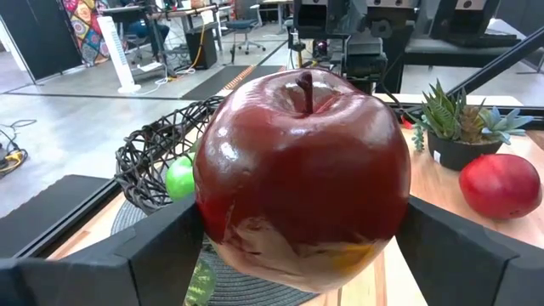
The camera sees point (483, 196) at a depth of 32.5 cm.
The camera is separated from point (109, 95) by 338.4 cm.
Point (206, 206) is at a depth of 8.7 cm.
The camera sees point (87, 23) at a depth of 402.4 cm.
From the lens, point (501, 135) is about 36.7 cm away.
